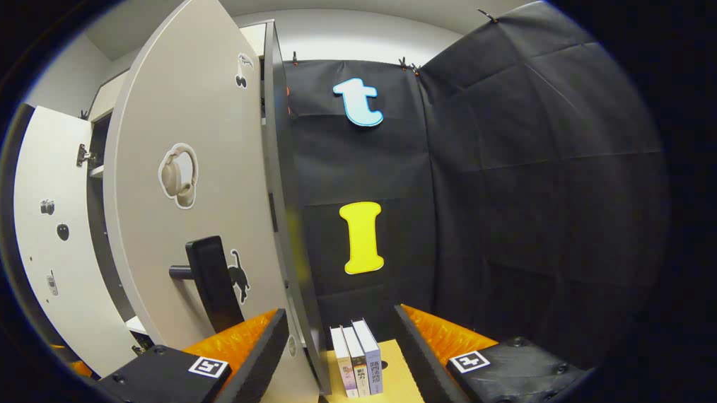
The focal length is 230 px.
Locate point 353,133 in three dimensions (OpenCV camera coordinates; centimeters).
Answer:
(-1.5, -28.9, 81.8)

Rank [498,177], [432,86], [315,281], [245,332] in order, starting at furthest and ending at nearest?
1. [432,86]
2. [315,281]
3. [498,177]
4. [245,332]

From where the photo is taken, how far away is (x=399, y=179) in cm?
87.4

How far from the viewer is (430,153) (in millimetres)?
924

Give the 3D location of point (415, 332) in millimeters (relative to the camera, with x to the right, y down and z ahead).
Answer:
(33, 78, 99)

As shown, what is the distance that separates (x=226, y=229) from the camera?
18.4 cm

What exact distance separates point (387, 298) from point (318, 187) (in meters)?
0.576

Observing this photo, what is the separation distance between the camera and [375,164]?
0.842m

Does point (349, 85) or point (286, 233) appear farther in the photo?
point (349, 85)

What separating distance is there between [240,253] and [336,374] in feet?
1.938

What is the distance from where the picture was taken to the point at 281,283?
304 millimetres

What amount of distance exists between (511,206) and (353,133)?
64.0cm

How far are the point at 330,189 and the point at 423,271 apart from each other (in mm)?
563

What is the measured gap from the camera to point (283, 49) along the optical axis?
0.775 metres

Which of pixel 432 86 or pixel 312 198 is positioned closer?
pixel 312 198

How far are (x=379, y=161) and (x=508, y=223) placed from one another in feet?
1.766

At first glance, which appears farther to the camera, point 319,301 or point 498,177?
point 319,301

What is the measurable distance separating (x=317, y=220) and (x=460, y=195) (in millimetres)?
554

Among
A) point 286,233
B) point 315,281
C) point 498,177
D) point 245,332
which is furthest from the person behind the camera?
point 315,281

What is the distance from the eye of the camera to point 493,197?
694 millimetres

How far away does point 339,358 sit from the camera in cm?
38.2

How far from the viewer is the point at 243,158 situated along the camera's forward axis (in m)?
0.240

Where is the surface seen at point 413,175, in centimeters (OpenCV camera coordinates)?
(22.4, -11.9, 89.7)
